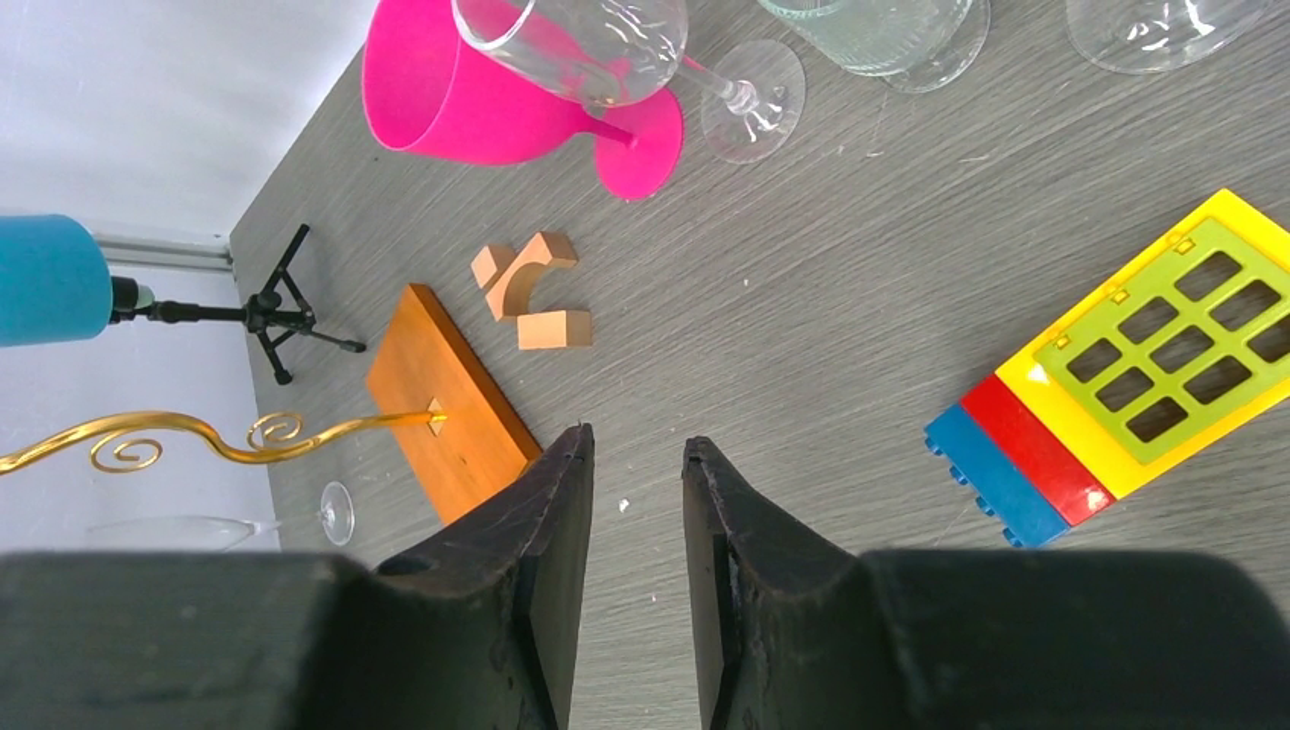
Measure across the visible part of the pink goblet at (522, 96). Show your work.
Actual span ≈ 18.2 cm
Endpoints: (363, 63), (682, 130)
Span in the image = sqrt((682 - 363)^2 + (130 - 63)^2) = 326 px
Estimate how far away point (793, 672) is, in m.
0.054
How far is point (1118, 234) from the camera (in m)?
0.265
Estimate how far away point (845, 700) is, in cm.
4.2
